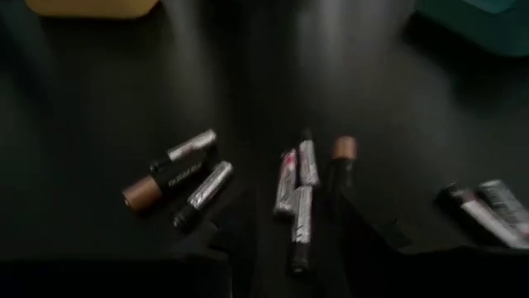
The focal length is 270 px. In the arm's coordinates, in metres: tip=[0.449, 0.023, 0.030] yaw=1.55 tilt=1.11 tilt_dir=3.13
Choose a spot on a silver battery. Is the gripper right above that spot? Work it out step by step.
Silver battery: pixel (283, 208)
Spot straight below the gripper: (290, 231)
Offset right in the picture ~ -0.002 m
Offset up in the picture ~ 0.012 m
Picture right, in the arm's axes = (cos(yaw), sin(yaw)) = (cos(1.55), sin(1.55)) = (0.021, 1.000)
Picture up, in the arm's axes = (-sin(yaw), cos(yaw)) = (-1.000, 0.021)
Move = offset right * picture right + offset up * picture up = -0.002 * (0.021, 1.000) + 0.012 * (-1.000, 0.021) = (-0.012, -0.002) m
Target = tip + move = (0.449, 0.023) + (-0.012, -0.002) = (0.437, 0.021) m
Distance to move = sqrt((-0.012)**2 + (-0.002)**2) = 0.012 m
Lined up (within 0.02 m)? 0.012 < 0.02, so yes
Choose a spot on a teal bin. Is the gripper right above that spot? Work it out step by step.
Teal bin: pixel (489, 21)
Spot straight below the gripper: (290, 231)
Offset right in the picture ~ 0.184 m
Offset up in the picture ~ 0.181 m
Picture right, in the arm's axes = (cos(yaw), sin(yaw)) = (cos(1.55), sin(1.55)) = (0.021, 1.000)
Picture up, in the arm's axes = (-sin(yaw), cos(yaw)) = (-1.000, 0.021)
Move = offset right * picture right + offset up * picture up = 0.184 * (0.021, 1.000) + 0.181 * (-1.000, 0.021) = (-0.177, 0.188) m
Target = tip + move = (0.449, 0.023) + (-0.177, 0.188) = (0.272, 0.211) m
Distance to move = sqrt((-0.177)**2 + 0.188**2) = 0.258 m
Lined up (within 0.02 m)? 0.258 >= 0.02, so no
